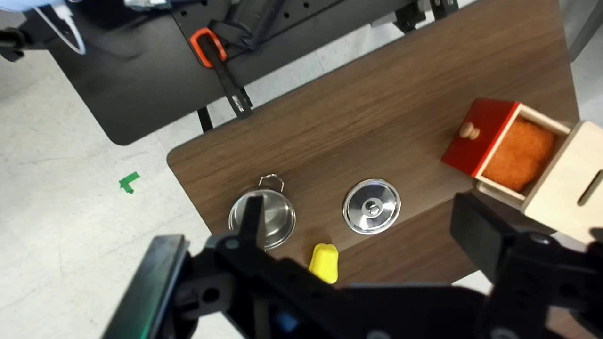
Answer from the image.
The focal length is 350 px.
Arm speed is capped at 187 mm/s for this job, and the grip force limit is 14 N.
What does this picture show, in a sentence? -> It shows a robot gripper's view from above of a wooden table with a small metal pot, a lid, a yellow object and a red-fronted wooden box.
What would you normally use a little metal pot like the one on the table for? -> Cooking or heating food
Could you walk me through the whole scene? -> A wooden tabletop holds a small silver pot, a round metal lid, a yellow object and a wooden box with a red front and something fuzzy and orange inside. Black gripper parts reach in from the bottom edge. Behind the table there is a black surface with an orange and black tool, and a pale floor with a bit of green tape on it.
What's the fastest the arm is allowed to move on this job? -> 187 mm/s
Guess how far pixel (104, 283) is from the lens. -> 52.4 inches
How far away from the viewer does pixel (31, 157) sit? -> 45.4 inches
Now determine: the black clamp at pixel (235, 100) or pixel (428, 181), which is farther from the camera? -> pixel (428, 181)
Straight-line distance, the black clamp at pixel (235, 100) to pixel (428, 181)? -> 14.3 inches
